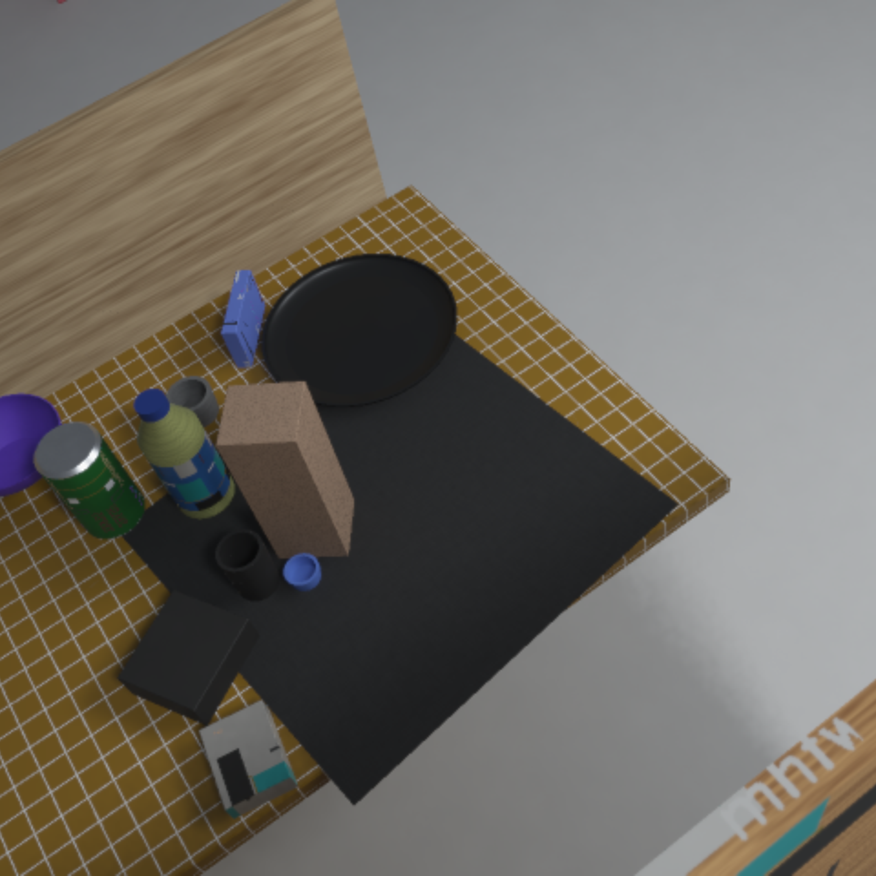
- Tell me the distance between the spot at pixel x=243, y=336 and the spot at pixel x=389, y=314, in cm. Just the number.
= 16.4
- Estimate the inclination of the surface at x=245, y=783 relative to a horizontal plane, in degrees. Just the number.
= 0
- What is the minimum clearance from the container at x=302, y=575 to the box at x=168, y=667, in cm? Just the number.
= 5.4
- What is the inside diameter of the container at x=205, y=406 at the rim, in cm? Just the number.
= 4.0
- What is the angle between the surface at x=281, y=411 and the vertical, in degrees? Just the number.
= 90
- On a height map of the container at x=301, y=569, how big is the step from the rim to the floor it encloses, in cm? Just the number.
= 1.4
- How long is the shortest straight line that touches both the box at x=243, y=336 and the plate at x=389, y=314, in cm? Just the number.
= 1.2
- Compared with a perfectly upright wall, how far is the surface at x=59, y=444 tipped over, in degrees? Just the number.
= 90
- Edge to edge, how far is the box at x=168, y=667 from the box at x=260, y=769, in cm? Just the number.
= 1.2
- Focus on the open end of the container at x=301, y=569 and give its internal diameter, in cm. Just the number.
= 2.8
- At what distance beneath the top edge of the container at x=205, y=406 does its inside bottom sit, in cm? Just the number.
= 2.8
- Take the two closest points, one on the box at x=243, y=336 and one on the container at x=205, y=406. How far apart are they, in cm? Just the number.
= 4.5
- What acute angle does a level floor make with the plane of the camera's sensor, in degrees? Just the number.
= 36
